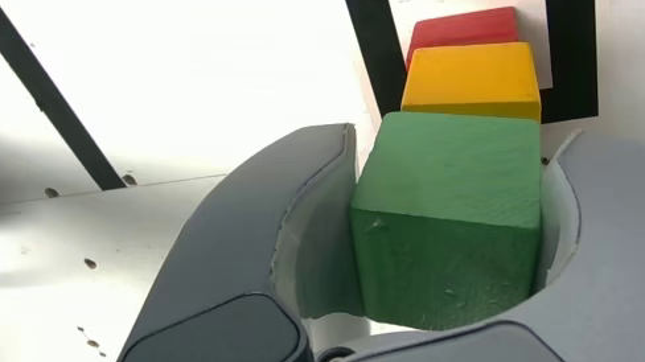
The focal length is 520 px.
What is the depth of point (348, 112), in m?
0.254
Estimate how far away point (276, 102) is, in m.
0.258
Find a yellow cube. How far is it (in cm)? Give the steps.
Pixel: (472, 78)
Edges: (408, 72), (537, 82)
Apparent size = sqrt((537 - 408)**2 + (82 - 72)**2) = 129 px
Physical size ~ 4.1 cm
Depth = focal length * physical size / apparent size = 520 * 4.1 / 129 = 16.5 cm
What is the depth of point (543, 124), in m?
0.239
